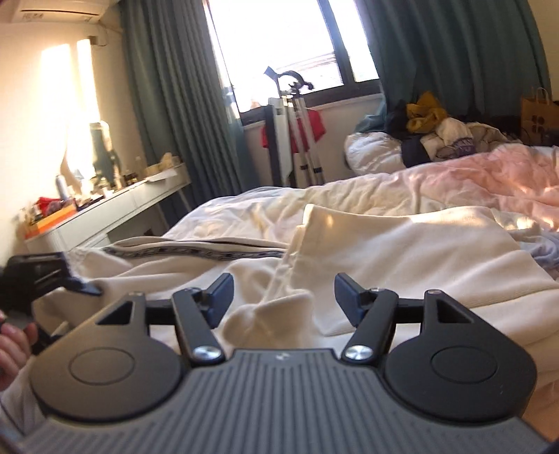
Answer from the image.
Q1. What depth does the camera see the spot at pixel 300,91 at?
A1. about 47.6 in

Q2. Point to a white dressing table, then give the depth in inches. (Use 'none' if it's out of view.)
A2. 115,210, 45.4 in

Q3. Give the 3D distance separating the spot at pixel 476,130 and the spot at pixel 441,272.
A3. about 41.6 in

